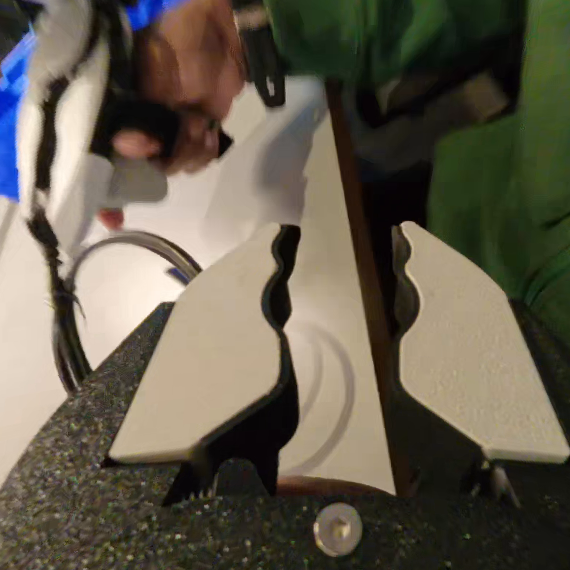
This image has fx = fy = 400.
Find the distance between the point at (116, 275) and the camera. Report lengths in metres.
0.42

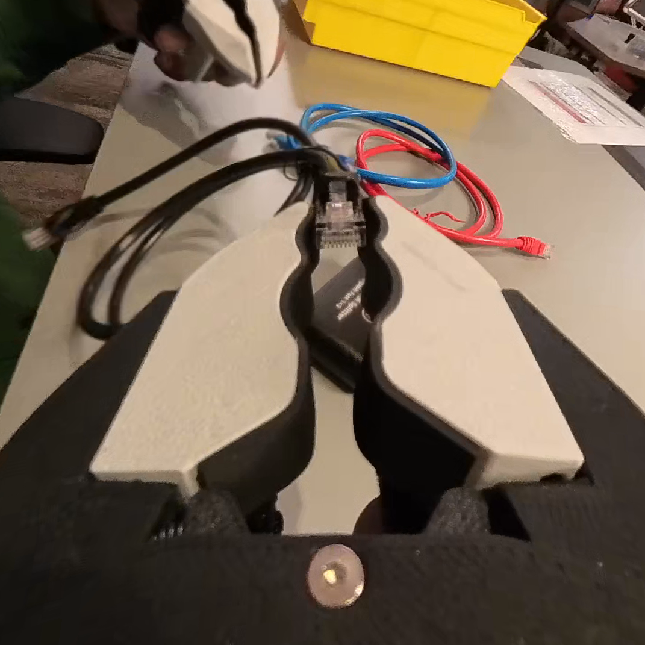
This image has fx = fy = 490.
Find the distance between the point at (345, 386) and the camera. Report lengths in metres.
0.25

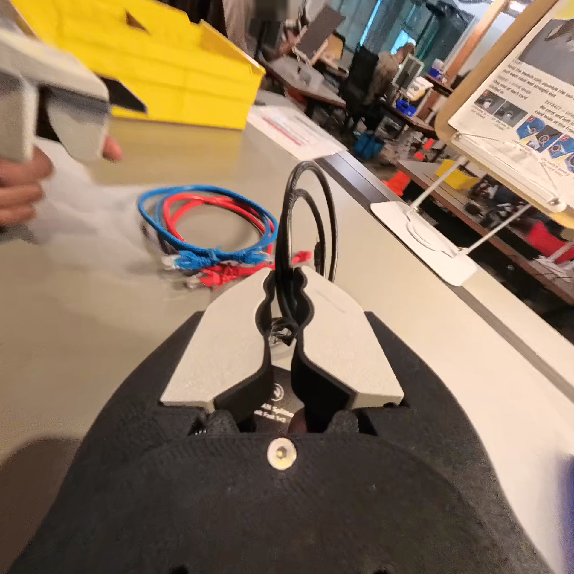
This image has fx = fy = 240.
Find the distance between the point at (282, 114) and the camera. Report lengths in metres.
0.65

